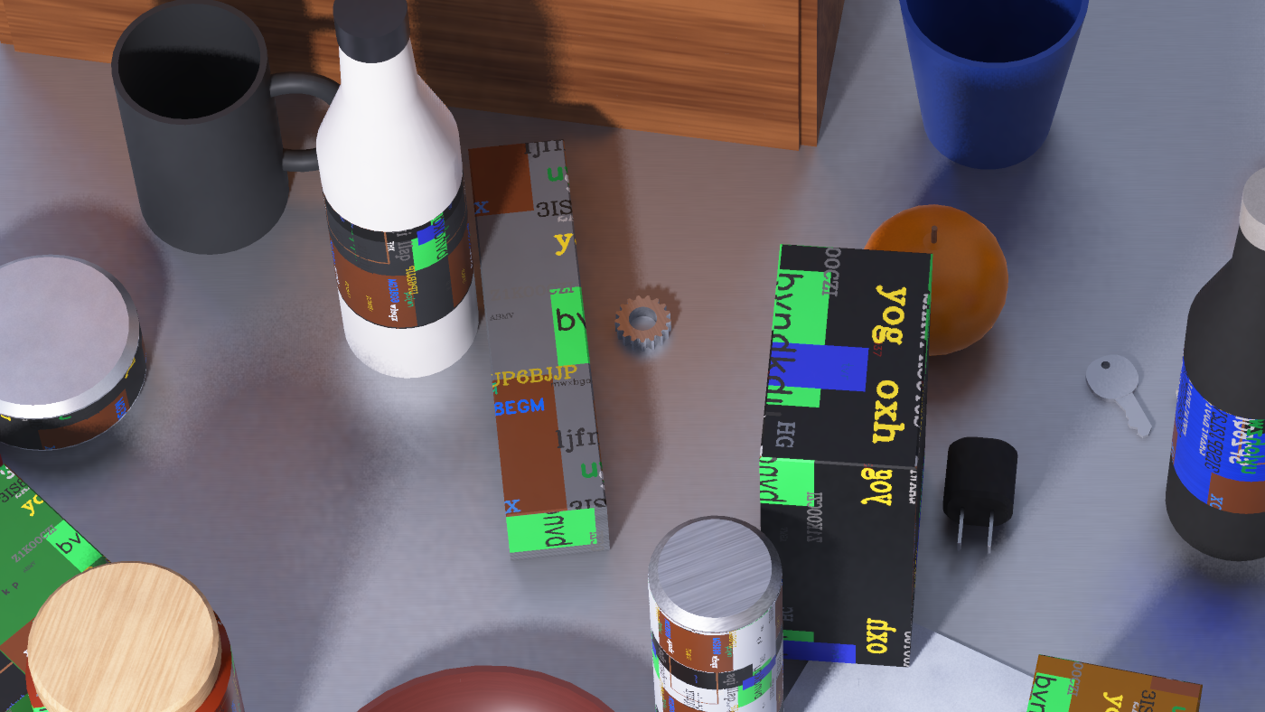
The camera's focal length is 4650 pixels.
Q1. please estimate depth for the bottle near (395, 201)
A1. 1.9 m

Q2. Please give distance of the point at (948, 211) from the point at (838, 518).
A2. 0.2 m

Q3. distance camera the plug near (979, 483)
A3. 2.0 m

Q4. What's the depth of the box near (847, 448) in this frame?
A4. 1.8 m

Q5. distance camera the key near (1119, 388)
A5. 2.0 m

Q6. what depth is the point at (819, 379) at
A6. 1.8 m

Q7. Estimate how far from the lens the point at (660, 518) is.
A7. 2.0 m

